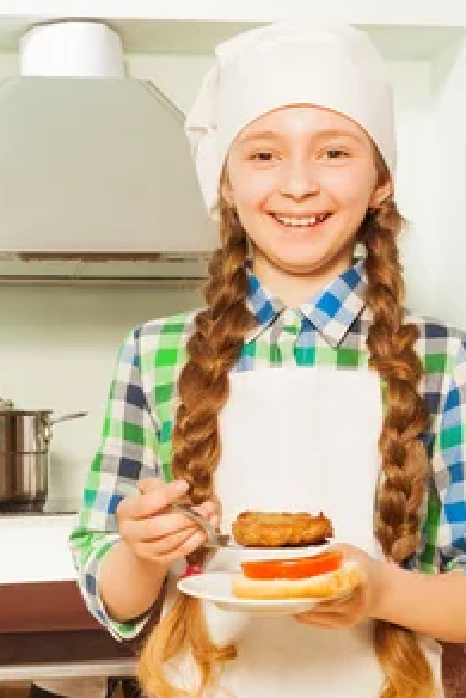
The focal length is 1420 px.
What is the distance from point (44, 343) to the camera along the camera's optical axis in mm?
3153

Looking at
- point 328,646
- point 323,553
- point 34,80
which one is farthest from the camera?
point 34,80

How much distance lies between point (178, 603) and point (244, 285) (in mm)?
415

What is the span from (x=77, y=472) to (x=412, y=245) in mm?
918

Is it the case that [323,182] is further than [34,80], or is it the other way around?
[34,80]

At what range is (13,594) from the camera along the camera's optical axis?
3.02m

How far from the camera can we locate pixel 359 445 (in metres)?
1.77

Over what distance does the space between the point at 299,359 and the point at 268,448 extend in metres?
0.12

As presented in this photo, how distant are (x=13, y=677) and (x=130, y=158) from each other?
1019mm

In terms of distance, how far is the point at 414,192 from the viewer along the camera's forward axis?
10.7 feet

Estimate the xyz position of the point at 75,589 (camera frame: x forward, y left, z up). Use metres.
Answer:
(2.96, 0.33, -0.50)

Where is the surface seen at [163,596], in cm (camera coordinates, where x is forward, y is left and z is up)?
(174, 9, -30)

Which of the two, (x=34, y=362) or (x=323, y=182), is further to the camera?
(x=34, y=362)

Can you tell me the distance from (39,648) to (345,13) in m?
1.41

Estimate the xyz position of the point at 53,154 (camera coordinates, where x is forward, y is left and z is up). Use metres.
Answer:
(2.77, 0.35, 0.38)

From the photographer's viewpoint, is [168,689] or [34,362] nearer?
[168,689]

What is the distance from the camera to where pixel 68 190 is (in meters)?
2.75

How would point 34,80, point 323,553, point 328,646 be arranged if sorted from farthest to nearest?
1. point 34,80
2. point 328,646
3. point 323,553

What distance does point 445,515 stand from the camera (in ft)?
5.65

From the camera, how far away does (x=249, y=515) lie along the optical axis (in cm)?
143

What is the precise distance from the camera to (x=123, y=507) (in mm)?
1506

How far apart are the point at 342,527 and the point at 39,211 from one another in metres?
1.19

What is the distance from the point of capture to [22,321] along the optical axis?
3.15 m
